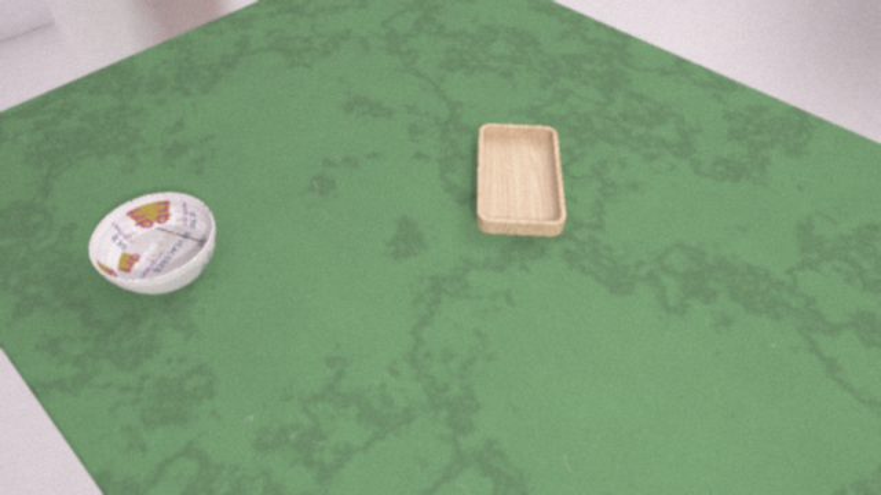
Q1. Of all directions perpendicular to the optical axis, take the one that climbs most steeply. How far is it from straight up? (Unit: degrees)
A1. 50°

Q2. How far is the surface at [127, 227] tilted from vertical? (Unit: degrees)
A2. 23°

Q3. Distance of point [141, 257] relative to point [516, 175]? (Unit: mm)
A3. 242 millimeters

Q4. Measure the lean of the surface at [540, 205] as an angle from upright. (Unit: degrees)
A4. 90°

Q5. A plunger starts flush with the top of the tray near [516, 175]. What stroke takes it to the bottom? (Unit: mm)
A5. 8 millimeters

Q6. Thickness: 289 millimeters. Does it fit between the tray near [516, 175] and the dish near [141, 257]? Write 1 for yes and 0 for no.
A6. 0

